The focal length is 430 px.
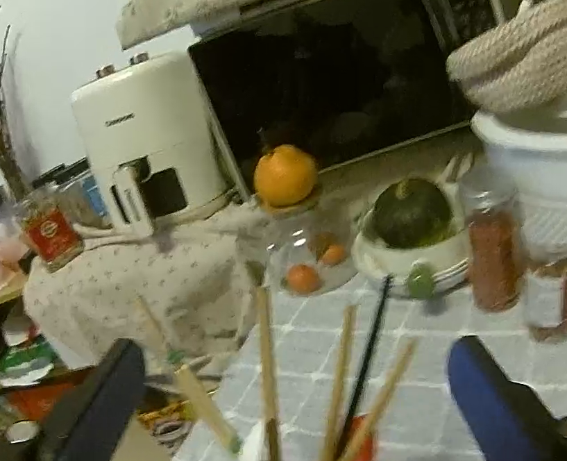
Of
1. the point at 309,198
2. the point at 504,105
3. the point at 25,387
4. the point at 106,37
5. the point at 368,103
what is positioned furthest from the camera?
the point at 25,387

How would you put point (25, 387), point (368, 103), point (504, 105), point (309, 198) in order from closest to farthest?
1. point (504, 105)
2. point (309, 198)
3. point (368, 103)
4. point (25, 387)

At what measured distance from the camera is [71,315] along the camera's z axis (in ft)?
2.325

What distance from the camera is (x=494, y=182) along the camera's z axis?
36.6 cm

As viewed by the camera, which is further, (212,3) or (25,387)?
(25,387)

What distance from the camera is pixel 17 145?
908mm

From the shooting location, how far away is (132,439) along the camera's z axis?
852 millimetres

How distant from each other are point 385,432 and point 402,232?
226 millimetres

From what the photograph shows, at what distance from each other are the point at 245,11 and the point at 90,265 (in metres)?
0.506

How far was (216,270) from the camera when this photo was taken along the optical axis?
0.668 metres

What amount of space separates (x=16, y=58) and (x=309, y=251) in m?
0.842

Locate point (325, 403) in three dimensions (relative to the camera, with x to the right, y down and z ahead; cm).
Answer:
(4.1, 17.1, 39.8)

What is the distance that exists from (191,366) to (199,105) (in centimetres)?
46.0

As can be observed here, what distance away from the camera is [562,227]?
1.012ft

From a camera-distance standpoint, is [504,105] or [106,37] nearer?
[504,105]

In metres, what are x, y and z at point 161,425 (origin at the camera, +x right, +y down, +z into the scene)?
(-0.235, 0.370, 0.732)

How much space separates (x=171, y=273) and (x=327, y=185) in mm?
285

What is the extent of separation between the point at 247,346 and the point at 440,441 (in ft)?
0.903

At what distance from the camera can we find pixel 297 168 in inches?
20.01

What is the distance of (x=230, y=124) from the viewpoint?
1.914ft

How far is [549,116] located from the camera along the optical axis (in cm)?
35.8

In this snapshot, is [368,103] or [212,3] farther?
[368,103]

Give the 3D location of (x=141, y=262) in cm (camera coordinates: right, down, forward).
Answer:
(-23.9, 5.3, 69.2)
